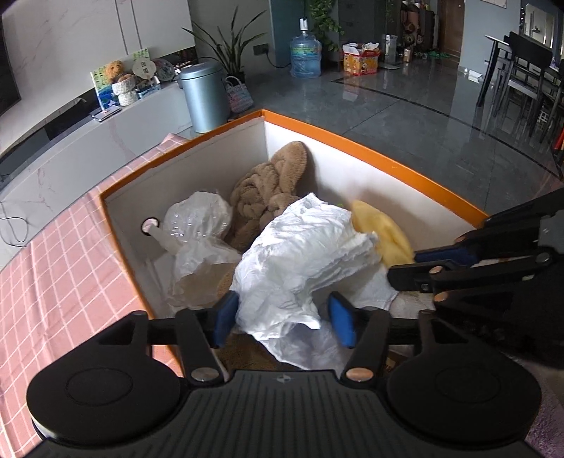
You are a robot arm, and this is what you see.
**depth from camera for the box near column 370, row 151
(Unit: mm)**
I'd say 214 mm.

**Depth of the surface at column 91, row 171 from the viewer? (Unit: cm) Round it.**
Depth: 110 cm.

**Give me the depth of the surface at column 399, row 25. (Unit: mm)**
It's about 2618 mm away.

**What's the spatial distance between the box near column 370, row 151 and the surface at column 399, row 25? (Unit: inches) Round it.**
Looks like 163 in.

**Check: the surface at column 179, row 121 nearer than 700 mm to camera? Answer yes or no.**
No

